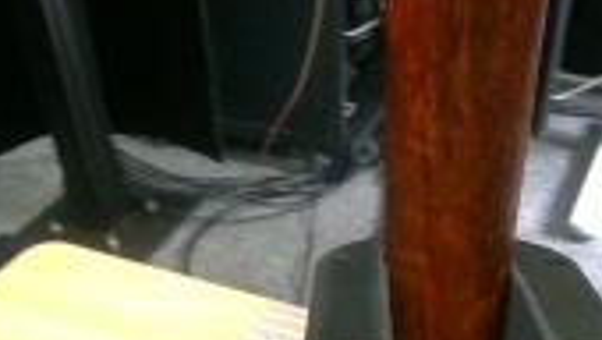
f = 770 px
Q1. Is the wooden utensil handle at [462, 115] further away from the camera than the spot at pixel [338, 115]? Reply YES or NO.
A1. NO

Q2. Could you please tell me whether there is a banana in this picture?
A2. No, there is no banana in view.

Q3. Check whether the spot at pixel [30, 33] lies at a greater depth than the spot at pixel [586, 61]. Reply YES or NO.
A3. NO

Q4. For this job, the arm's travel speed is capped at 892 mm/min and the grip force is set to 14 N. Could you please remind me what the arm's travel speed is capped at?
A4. 892 mm/min

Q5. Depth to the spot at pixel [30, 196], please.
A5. 1.78 metres

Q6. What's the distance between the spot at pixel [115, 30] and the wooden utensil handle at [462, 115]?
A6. 1.49 metres

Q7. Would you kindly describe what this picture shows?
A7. A reddish-brown, wood-like cylindrical object stands upright in front of a dark gripper, with a yellow object at the lower left and black cables lying on a grey floor among dark equipment behind.

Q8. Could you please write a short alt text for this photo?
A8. Close view of a reddish-brown cylindrical object by a dark gripper, with tangled cables on the floor behind.

